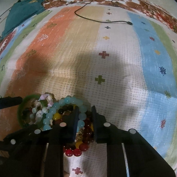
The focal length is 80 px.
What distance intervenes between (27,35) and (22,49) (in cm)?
9.9

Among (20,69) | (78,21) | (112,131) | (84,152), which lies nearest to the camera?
(112,131)

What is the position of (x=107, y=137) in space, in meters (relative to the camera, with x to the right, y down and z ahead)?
(0.017, 0.043, 0.063)

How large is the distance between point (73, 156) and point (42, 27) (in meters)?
0.39

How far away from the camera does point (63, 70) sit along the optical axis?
14.9 centimetres

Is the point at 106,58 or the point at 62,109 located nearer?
the point at 62,109

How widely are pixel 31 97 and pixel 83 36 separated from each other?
18.1cm

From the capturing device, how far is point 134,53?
5.95 inches

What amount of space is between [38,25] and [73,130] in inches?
15.73

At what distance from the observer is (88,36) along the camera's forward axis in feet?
0.58

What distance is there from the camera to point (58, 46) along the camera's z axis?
0.17m

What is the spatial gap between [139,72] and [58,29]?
0.825ft

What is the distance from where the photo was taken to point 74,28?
19.3 centimetres

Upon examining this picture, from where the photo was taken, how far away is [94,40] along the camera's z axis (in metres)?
0.17

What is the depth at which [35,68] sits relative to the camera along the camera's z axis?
15.9 centimetres

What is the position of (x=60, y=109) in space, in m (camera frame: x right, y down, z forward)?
(-0.045, 0.035, 0.128)

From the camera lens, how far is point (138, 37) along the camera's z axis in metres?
0.17

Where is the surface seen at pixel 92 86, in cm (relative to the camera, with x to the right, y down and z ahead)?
(0.6, -0.4, 13.6)

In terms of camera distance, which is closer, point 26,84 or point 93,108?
point 93,108

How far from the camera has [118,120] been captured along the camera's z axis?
0.382 ft

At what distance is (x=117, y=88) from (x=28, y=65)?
0.674ft

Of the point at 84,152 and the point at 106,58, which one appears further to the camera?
the point at 106,58

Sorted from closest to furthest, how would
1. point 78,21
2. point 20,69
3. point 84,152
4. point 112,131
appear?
point 112,131 → point 84,152 → point 20,69 → point 78,21
